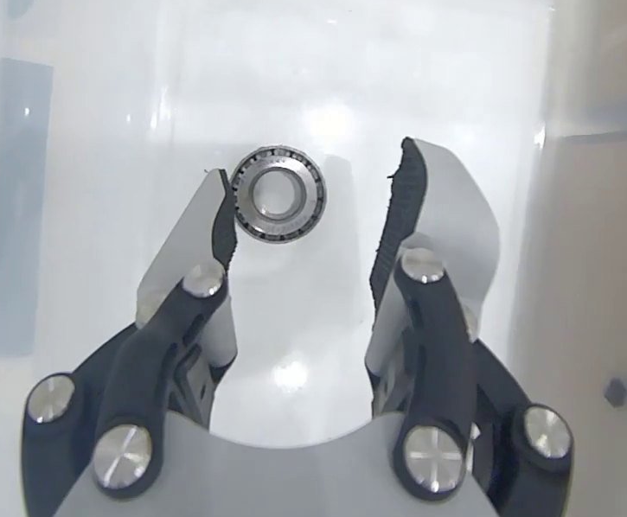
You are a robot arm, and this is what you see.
> How far off is the roller bearing at [280, 201] from whoever took this picture?
1: 10.2 in
2: 6.4 in
2: 6.4 in
> Find the distance between the surface at [211, 276] and the camera.
1: 3.5 in
2: 2.0 in
1: 3.5 in
> Which is the far one, the surface at [306, 366] or the surface at [447, 54]?
1: the surface at [447, 54]
2: the surface at [306, 366]
2: the surface at [306, 366]
> For this image, determine the depth of the surface at [359, 285].
1: 11.0 in
2: 4.8 in
3: 7.3 in
4: 16.6 in
3: 7.3 in
> Depth to the surface at [491, 333], please.
1: 7.7 in
2: 17.0 in
3: 37.3 in
4: 3.5 in
1: 7.7 in
